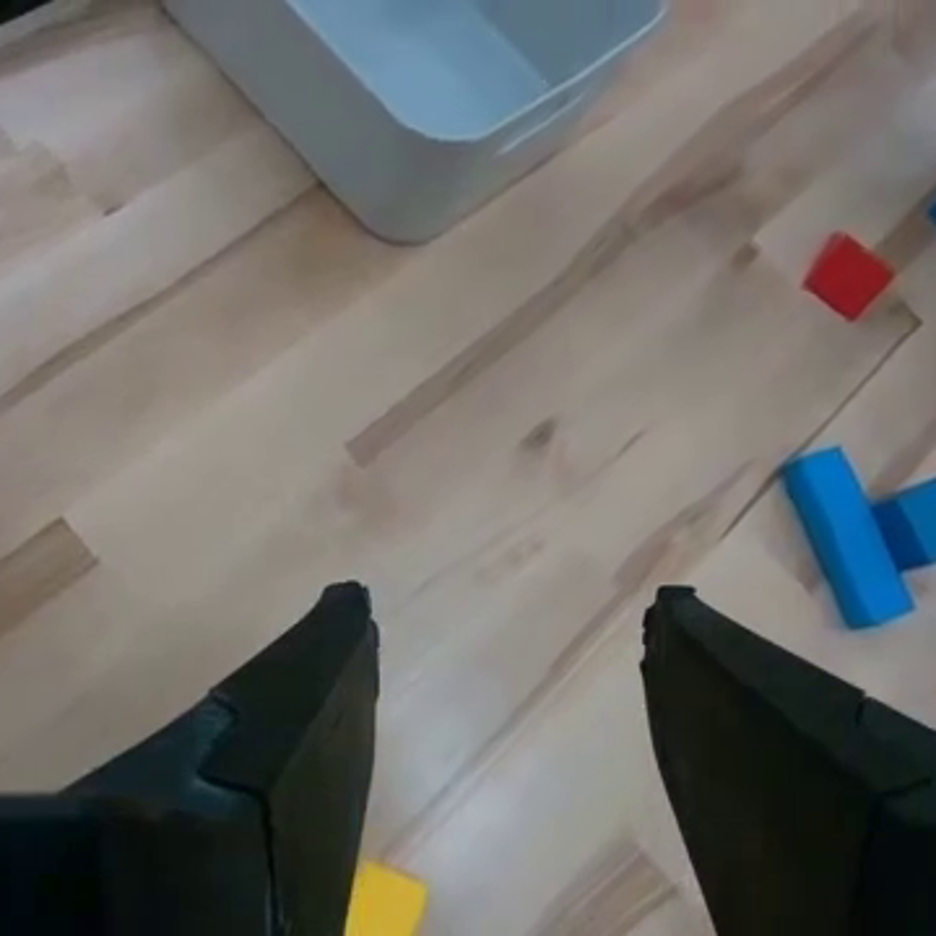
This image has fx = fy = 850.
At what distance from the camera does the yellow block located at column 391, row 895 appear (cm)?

around 27.3 centimetres

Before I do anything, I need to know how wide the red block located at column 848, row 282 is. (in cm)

around 3.2 centimetres

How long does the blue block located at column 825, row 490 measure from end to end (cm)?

around 7.3 centimetres

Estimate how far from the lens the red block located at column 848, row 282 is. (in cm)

around 40.4 centimetres

